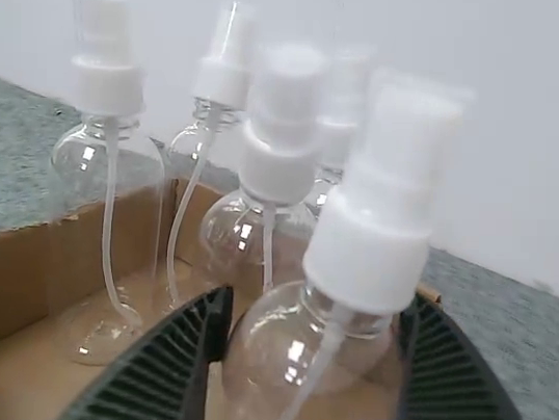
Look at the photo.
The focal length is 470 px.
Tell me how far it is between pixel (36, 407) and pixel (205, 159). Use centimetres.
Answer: Estimated: 11.5 centimetres.
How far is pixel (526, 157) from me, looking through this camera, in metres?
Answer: 0.320 metres or so.
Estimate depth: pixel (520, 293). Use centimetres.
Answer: About 33.2 centimetres from the camera.
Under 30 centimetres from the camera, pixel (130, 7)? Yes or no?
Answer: no
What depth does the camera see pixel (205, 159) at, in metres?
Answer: Close to 0.204 metres.
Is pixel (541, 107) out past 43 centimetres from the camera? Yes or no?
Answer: no
